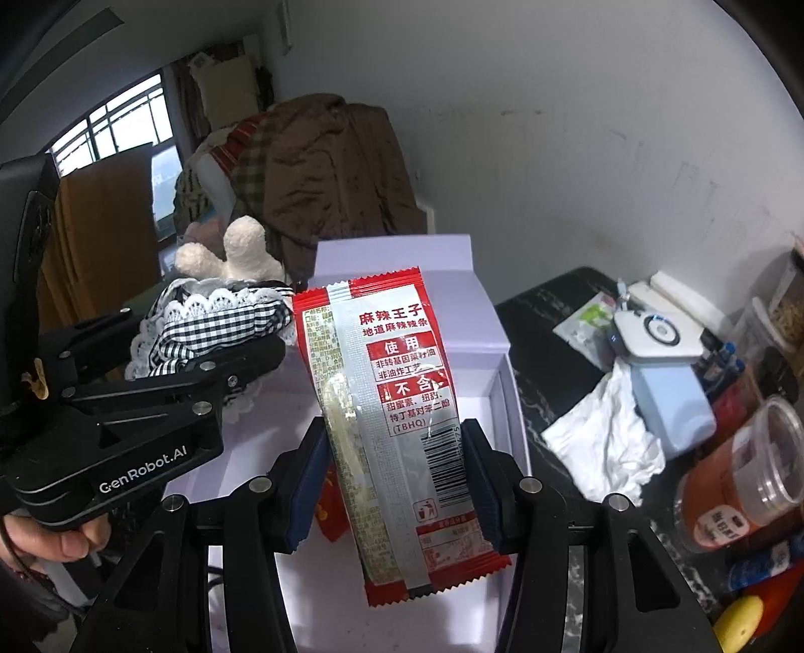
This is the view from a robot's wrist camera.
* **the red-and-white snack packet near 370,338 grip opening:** 4.8 centimeters
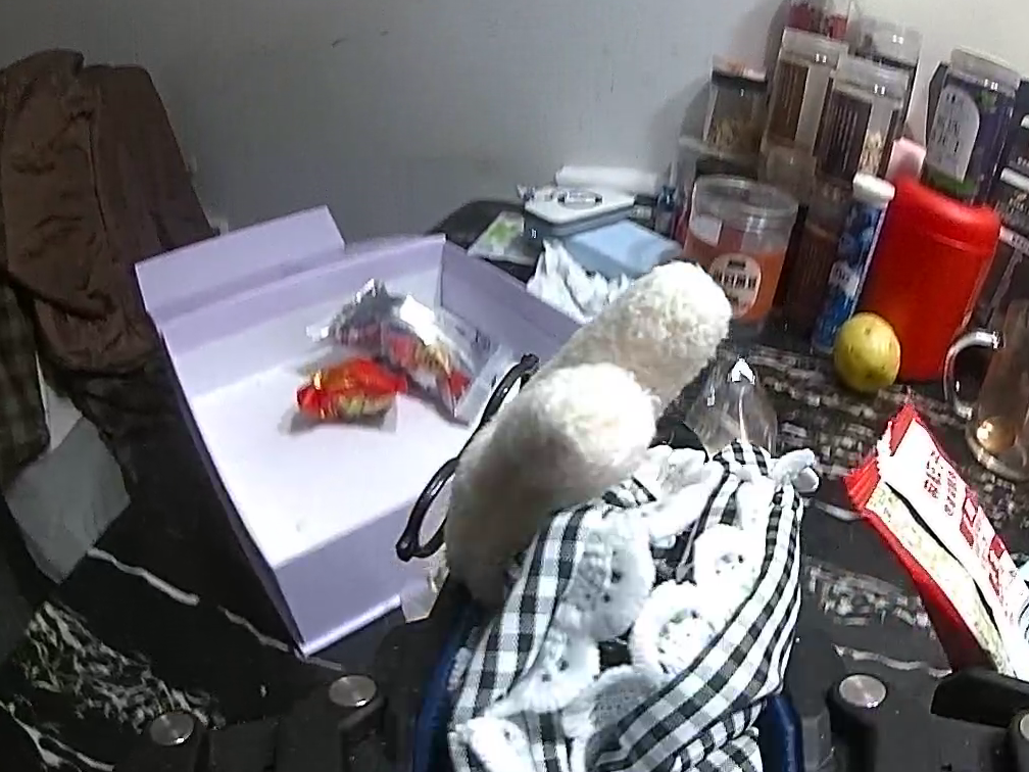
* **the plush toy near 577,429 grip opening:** 1.7 centimeters
